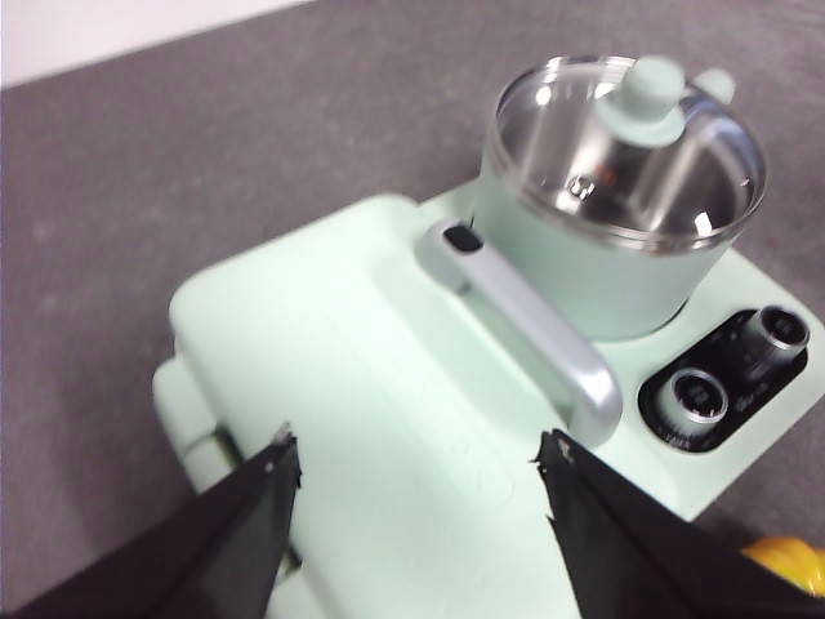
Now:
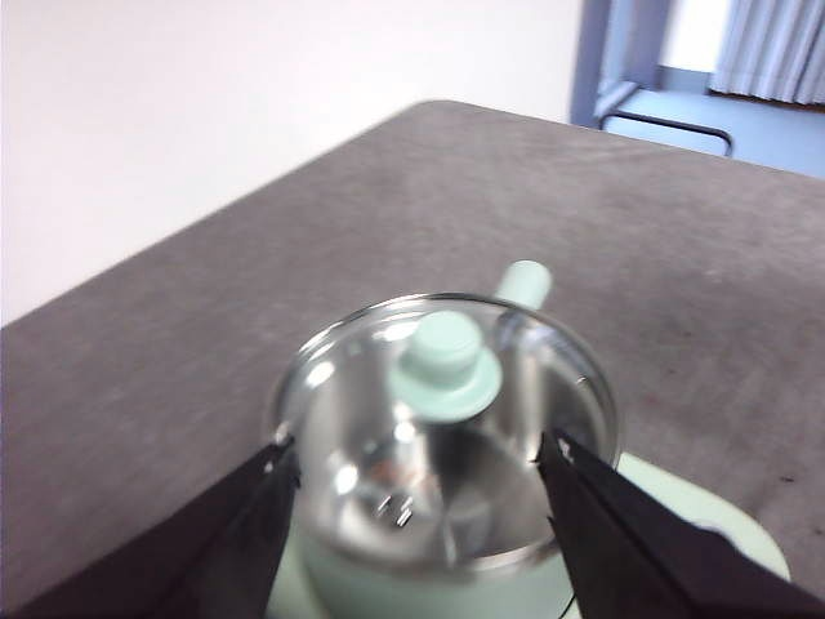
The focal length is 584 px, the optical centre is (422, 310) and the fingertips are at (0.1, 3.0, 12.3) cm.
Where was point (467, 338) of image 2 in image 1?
[676, 81]
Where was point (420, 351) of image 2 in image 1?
[635, 83]
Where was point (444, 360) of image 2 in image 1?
[651, 94]
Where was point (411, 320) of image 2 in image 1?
[619, 74]
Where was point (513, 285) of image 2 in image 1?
[709, 80]
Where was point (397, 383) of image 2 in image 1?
[603, 112]
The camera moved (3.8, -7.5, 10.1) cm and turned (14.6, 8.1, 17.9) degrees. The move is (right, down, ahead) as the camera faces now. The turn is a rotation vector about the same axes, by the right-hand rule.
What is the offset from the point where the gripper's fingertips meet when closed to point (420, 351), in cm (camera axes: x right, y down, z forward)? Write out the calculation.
In image 1: (635, 83)
Lens distortion: small
With the camera's turn undone = (635, 83) rotated by (-14.6, -8.1, -17.9) degrees = (486, 209)
Disparity in y = 209 - 351 = -142 px
Pixels from centre = 209 - 310 = -101 px
Depth = (focal length · move down - pixels from centre · move ahead) / disparity = (584 · (-7.5) - (-101) · 10.1) / (-142) = (-4380 - (-1020.1)) / (-142) = -3359.9 / (-142) = 23.7 cm
Right of the camera = (x - centre x) · depth / focal length = (420 - 422) · 23.7 / 584 = -0.1 cm
Down from the camera = (y - centre y) · depth / focal length = (351 - 310) · 23.7 / 584 = 1.7 cm
From the fingertips = (right, down, depth) - fingertips = (-0.1, 1.7, 23.7) - (0.1, 3.0, 12.3) = (-0.2, -1.3, 11.4) cm
Between the fingers? no
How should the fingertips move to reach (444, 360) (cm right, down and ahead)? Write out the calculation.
In image 1: (651, 94)
Lens distortion: small
With the camera's turn undone = (651, 94) rotated by (-14.6, -8.1, -17.9) degrees = (502, 214)
Disparity in y = 214 - 360 = -146 px
Pixels from centre = 214 - 310 = -96 px
Depth = (focal length · move down - pixels from centre · move ahead) / disparity = (584 · (-7.5) - (-96) · 10.1) / (-146) = (-4380 - (-969.6)) / (-146) = -3410.4 / (-146) = 23.4 cm
Right of the camera = (x - centre x) · depth / focal length = (444 - 422) · 23.4 / 584 = 0.9 cm
Down from the camera = (y - centre y) · depth / focal length = (360 - 310) · 23.4 / 584 = 2.0 cm
From the fingertips = (right, down, depth) - fingertips = (0.9, 2.0, 23.4) - (0.1, 3.0, 12.3) = (0.8, -1.0, 11.1) cm
Between the fingers? no
